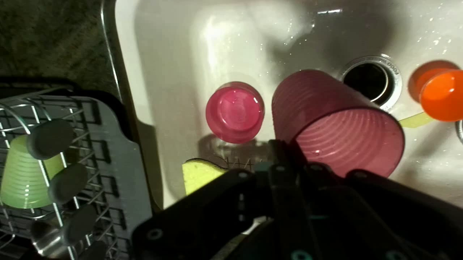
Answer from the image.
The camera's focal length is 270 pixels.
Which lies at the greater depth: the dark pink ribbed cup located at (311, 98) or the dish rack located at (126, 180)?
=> the dish rack
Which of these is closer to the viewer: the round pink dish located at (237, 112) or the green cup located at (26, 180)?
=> the green cup
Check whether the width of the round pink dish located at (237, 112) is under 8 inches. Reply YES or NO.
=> YES
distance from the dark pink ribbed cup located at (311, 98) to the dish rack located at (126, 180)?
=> 13.7 inches
